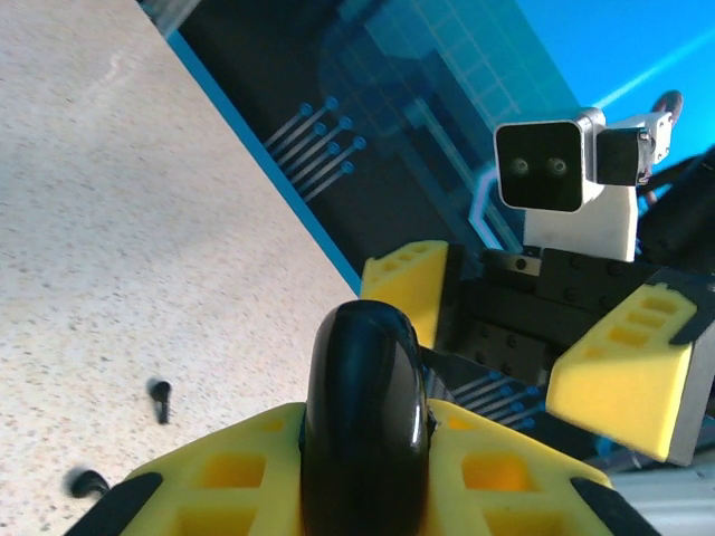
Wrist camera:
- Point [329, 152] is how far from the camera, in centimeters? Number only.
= 69.5
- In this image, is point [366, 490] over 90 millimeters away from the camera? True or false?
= False.
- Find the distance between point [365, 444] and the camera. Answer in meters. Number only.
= 0.062
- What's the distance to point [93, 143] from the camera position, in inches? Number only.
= 16.6
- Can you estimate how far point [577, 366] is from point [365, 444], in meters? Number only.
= 0.087
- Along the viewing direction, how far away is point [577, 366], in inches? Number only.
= 4.9
